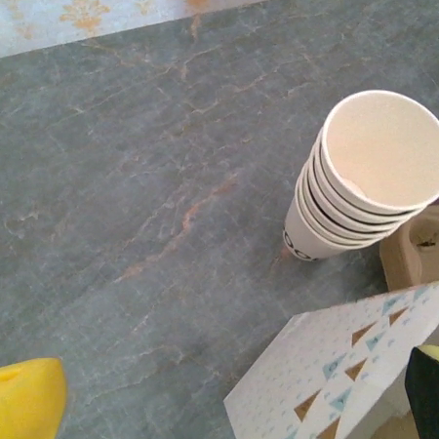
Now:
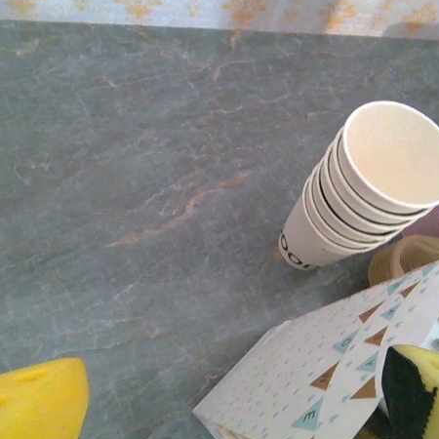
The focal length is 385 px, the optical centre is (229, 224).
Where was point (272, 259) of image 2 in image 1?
[280, 257]
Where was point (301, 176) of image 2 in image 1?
[294, 161]
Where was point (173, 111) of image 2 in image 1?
[148, 124]
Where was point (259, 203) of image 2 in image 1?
[255, 201]
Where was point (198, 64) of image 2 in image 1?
[163, 65]
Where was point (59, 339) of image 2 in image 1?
[90, 384]
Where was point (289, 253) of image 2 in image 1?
[295, 249]
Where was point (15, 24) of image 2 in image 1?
out of view
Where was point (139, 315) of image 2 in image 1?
[161, 344]
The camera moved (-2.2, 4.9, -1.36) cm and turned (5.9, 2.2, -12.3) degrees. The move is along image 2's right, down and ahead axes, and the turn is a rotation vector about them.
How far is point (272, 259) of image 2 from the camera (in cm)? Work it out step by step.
In image 1: (280, 257)
Lens distortion: small
With the camera's turn undone = (280, 257) rotated by (-5.9, -2.2, 12.3) degrees = (253, 306)
Parallax in y = 306 - 259 = 47 px
Pixels from centre = 306 - 224 = 82 px
Depth = (focal length * move down - pixels from centre * move ahead) / parallax = (385 * 4.9 - 82 * (-1.36)) / 47 = (1886.5 - (-111.52)) / 47 = 1998.02 / 47 = 42.5 cm
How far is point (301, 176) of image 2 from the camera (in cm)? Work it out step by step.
In image 1: (294, 161)
Lens distortion: small
With the camera's turn undone = (294, 161) rotated by (-5.9, -2.2, 12.3) degrees = (286, 215)
Parallax in y = 215 - 176 = 39 px
Pixels from centre = 215 - 224 = -9 px
Depth = (focal length * move down - pixels from centre * move ahead) / parallax = (385 * 4.9 - (-9) * (-1.36)) / 39 = (1886.5 - 12.24) / 39 = 1874.26 / 39 = 48.1 cm
